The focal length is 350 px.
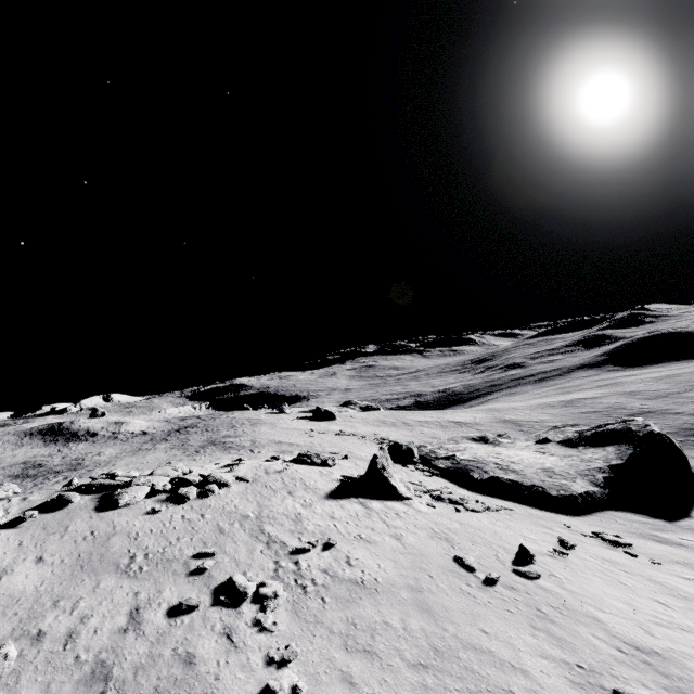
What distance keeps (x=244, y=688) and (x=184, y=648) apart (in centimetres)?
218

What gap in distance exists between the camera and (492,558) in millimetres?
15766

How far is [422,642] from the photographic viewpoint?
34.2 feet

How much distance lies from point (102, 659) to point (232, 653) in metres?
3.30

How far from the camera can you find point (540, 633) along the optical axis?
11.1m

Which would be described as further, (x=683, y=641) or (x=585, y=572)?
(x=585, y=572)

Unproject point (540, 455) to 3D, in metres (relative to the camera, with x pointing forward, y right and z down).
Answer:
(36.19, 20.19, 11.37)

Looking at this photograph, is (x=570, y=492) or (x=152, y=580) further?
(x=570, y=492)

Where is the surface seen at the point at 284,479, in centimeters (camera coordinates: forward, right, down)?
(2253, -405, 863)

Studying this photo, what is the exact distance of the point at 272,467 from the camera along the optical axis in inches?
981

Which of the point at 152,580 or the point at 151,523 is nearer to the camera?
the point at 152,580

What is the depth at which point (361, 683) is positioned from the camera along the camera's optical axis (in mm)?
8922

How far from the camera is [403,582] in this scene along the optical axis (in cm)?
1322

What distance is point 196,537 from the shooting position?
1479 cm

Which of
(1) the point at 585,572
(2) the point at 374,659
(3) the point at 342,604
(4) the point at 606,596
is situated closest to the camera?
(2) the point at 374,659

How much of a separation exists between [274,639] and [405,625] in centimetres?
409

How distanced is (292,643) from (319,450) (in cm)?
2749

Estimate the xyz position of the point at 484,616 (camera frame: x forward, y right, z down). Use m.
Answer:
(11.77, 4.65, 9.14)

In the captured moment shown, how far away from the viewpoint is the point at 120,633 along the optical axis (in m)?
9.91

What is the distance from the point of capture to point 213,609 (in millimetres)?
11047

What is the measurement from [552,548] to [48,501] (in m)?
24.5

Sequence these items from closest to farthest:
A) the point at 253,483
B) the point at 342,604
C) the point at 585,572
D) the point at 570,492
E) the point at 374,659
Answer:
the point at 374,659 → the point at 342,604 → the point at 585,572 → the point at 253,483 → the point at 570,492

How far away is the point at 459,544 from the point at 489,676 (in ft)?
25.0
